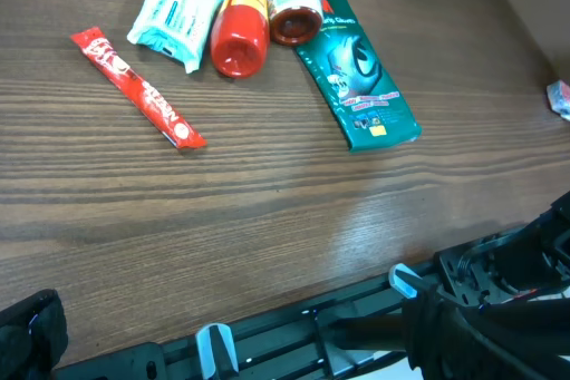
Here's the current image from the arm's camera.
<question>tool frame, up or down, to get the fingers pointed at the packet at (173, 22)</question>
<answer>up</answer>
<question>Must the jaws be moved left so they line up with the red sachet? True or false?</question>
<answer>true</answer>
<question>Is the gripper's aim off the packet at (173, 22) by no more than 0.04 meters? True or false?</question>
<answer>false</answer>
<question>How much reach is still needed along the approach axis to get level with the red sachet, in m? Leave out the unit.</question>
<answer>0.259</answer>
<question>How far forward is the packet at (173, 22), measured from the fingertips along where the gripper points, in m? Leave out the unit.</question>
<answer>0.315</answer>
